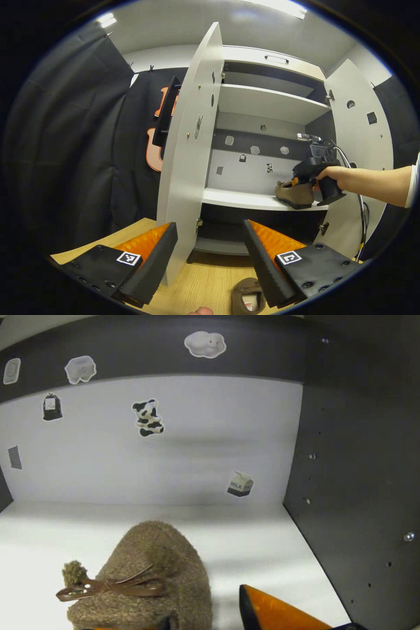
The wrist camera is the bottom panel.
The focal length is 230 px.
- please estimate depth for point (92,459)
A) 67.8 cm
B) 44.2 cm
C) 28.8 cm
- C
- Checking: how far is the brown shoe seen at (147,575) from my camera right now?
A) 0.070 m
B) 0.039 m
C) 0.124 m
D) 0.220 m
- C
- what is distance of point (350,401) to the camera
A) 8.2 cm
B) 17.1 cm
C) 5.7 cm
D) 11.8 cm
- B
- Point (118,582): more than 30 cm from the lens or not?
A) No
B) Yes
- A
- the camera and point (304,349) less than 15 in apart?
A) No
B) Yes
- B
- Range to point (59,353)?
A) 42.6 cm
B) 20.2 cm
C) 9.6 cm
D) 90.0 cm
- B
